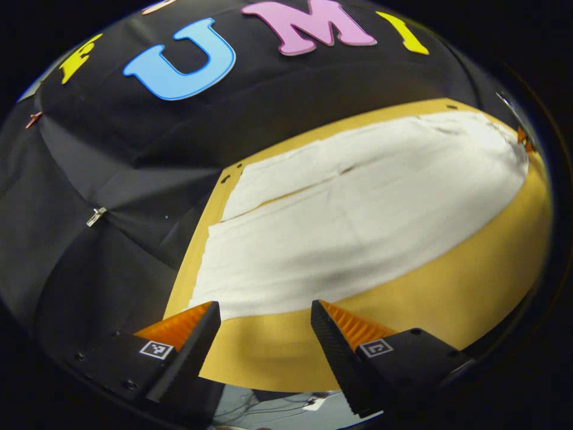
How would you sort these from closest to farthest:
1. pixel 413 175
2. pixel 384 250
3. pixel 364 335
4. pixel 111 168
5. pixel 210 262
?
pixel 364 335 < pixel 384 250 < pixel 413 175 < pixel 210 262 < pixel 111 168

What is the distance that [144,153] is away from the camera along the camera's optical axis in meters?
0.523

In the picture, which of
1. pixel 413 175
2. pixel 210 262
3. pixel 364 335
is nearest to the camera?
pixel 364 335

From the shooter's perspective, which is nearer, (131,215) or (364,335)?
(364,335)

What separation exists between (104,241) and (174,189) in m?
0.389

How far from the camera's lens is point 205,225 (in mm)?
459

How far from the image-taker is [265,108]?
50.7cm

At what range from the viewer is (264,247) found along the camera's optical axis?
300 millimetres

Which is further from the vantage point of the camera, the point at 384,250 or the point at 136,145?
the point at 136,145

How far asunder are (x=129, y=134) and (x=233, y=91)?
0.398 meters

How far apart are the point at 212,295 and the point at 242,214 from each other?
21.1 cm

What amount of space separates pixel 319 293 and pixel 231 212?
0.303 meters

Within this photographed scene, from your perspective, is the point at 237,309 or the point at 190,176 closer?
the point at 237,309

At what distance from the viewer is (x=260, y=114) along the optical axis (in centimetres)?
52.4

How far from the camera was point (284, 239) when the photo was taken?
0.297 metres

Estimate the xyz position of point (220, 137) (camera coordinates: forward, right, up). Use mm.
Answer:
(576, -218, 306)

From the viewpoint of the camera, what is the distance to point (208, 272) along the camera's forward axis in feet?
0.996

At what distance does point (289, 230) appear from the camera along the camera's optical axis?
12.04 inches

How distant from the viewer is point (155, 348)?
53 mm

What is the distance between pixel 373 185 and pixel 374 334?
10.70 inches

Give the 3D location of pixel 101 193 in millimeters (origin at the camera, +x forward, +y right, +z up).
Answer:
(472, -708, 101)

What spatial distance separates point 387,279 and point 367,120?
56.2cm

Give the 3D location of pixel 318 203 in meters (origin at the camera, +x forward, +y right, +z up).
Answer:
(0.326, 0.055, 0.022)
